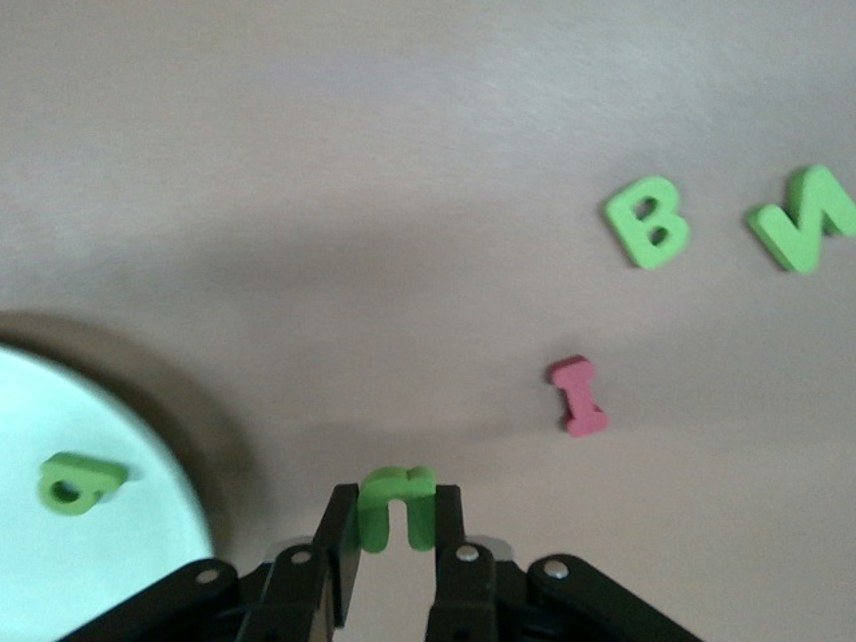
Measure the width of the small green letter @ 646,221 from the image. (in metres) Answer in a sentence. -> The true width of the small green letter @ 646,221 is 0.024 metres.
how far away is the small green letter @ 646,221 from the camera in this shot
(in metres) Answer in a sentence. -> From the lens, the small green letter @ 646,221 is about 0.193 metres away.
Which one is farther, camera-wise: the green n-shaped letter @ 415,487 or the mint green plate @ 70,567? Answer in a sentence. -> Between the green n-shaped letter @ 415,487 and the mint green plate @ 70,567, the object deeper in the scene is the mint green plate.
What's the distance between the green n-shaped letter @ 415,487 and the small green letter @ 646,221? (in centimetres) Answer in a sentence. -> The distance from the green n-shaped letter @ 415,487 to the small green letter @ 646,221 is 12.9 centimetres.
